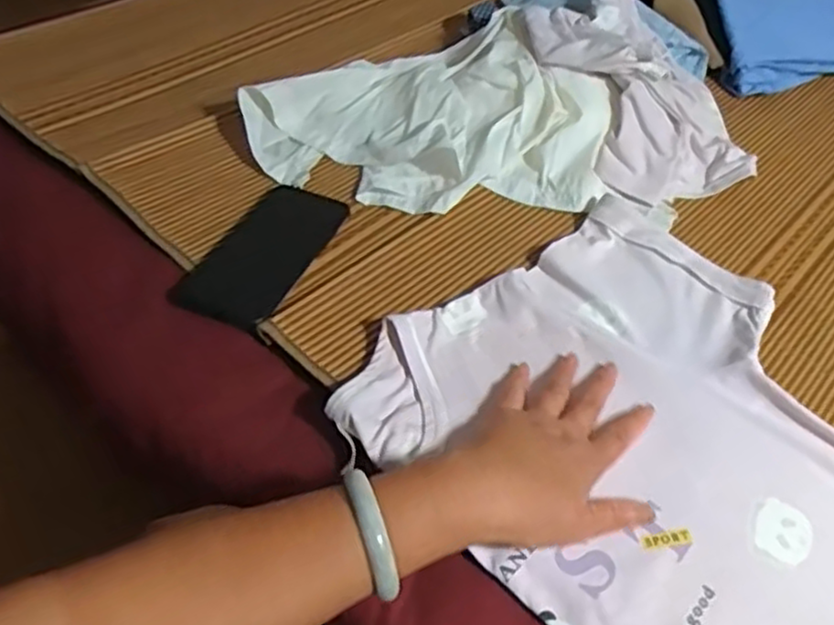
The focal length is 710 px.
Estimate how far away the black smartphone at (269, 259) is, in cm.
62.4
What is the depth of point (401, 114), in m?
0.715
